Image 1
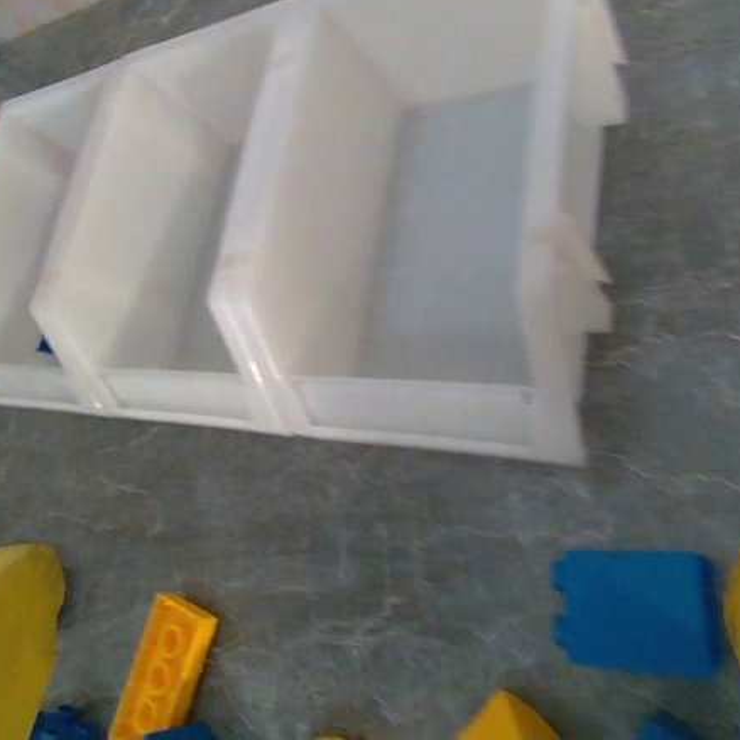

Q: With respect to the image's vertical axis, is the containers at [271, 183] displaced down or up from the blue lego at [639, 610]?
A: Up
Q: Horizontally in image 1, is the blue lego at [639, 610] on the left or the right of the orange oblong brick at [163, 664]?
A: Right
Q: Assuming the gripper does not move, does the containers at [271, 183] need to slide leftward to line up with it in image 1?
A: No
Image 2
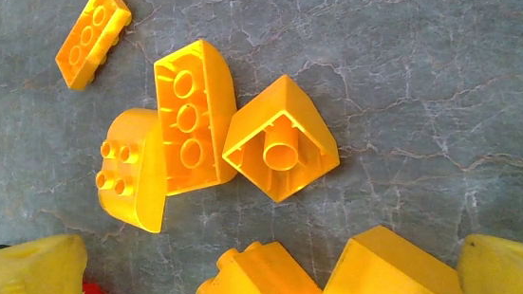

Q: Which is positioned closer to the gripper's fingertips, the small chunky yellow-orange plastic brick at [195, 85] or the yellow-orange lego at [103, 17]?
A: The small chunky yellow-orange plastic brick
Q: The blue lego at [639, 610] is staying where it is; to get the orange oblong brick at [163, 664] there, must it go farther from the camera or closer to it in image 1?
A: Closer
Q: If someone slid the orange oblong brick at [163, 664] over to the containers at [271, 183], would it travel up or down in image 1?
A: Up
